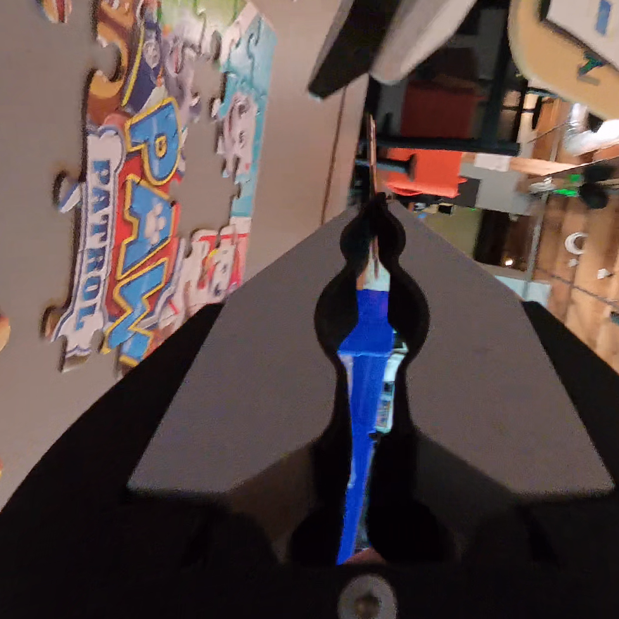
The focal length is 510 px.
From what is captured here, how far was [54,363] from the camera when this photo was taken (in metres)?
0.177

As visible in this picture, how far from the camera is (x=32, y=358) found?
0.165 metres

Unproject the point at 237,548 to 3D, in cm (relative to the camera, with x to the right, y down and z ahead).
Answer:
(-0.7, 2.6, 6.2)

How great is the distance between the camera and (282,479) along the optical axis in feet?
0.231

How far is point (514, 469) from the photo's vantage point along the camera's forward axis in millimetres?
66

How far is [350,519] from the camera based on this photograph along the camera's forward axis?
552 mm

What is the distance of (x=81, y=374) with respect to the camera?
19.2 centimetres

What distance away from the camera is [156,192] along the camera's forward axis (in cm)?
21.0

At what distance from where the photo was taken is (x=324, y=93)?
16.4 centimetres

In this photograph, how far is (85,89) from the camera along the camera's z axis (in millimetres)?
156
